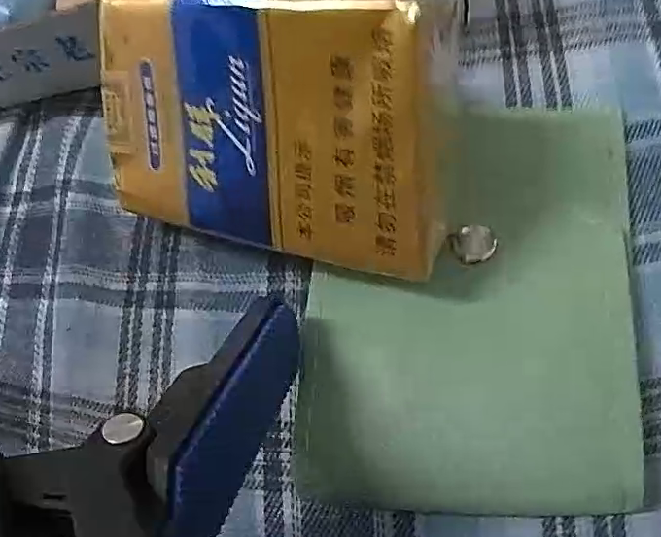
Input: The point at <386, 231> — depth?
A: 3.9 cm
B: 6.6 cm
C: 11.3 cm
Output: C
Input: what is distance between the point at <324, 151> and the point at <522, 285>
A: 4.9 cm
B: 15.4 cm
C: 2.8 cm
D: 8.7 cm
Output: A
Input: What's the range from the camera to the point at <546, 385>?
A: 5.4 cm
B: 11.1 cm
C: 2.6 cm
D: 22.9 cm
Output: B
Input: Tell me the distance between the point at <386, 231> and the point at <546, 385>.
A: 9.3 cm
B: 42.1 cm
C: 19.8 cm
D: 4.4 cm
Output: D
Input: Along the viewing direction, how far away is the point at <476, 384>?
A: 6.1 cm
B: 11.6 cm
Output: B
